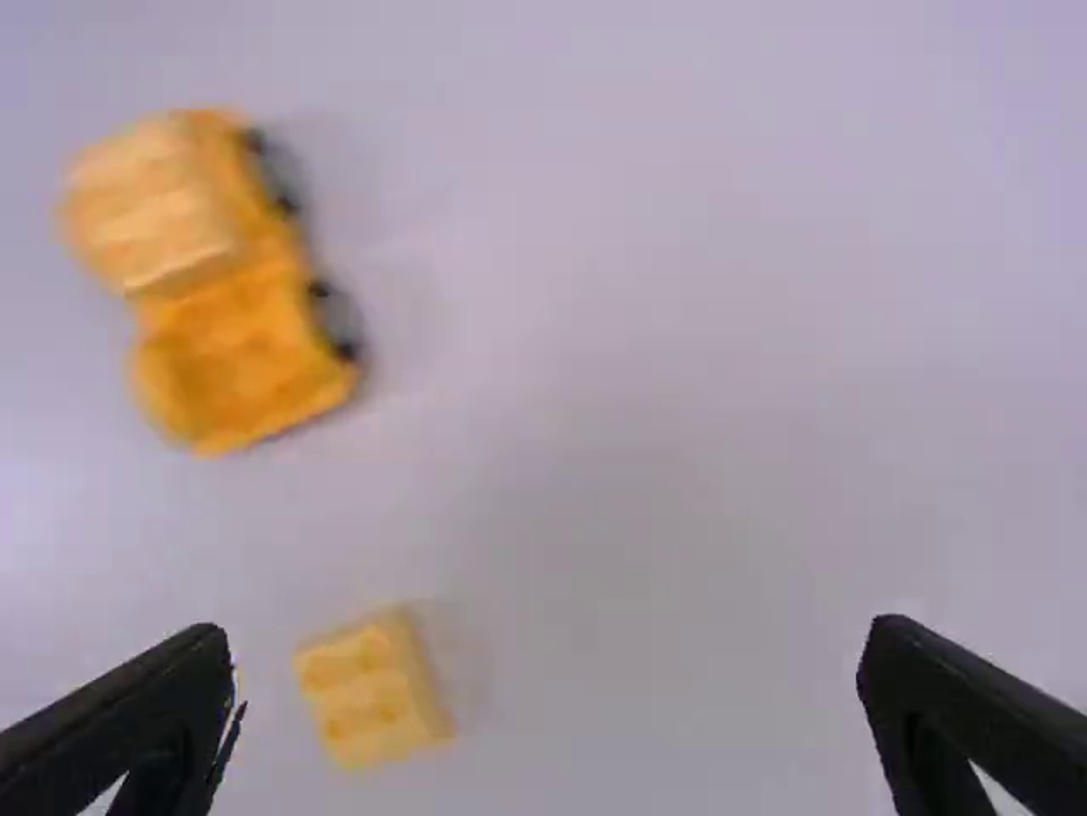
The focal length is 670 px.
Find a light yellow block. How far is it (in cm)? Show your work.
Location: (364, 679)
Edges: (348, 631), (397, 758)
Apparent span = √((397 - 348)² + (758 - 631)²) = 136 px
Real span ≈ 4.1 cm
Distance = focal length × real span / apparent span = 670 × 4.1 / 136 = 20.2 cm
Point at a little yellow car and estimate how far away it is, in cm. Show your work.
Location: (179, 208)
Edges: (140, 123), (276, 432)
Apparent span = √((276 - 140)² + (432 - 123)²) = 338 px
Real span ≈ 9.0 cm
Distance = focal length × real span / apparent span = 670 × 9.0 / 338 = 17.8 cm
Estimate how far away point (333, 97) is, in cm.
21.0
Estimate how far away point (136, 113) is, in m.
0.21
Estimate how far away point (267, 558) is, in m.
0.22
